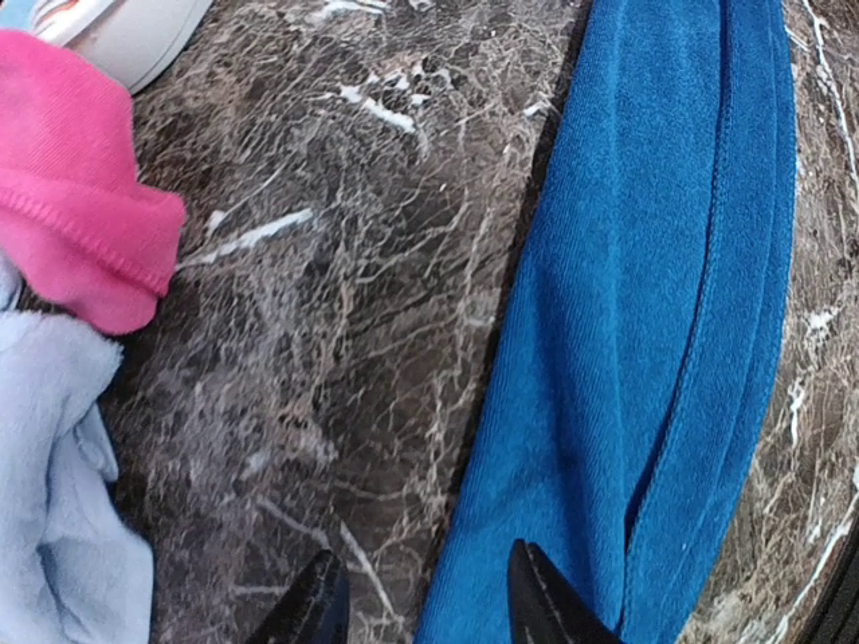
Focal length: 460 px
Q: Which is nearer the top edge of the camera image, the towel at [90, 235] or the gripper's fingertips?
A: The towel at [90, 235]
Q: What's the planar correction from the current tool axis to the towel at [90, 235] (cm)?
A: Left: 10.8 centimeters, up: 6.4 centimeters
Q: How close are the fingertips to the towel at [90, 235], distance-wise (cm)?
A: About 13.9 centimeters
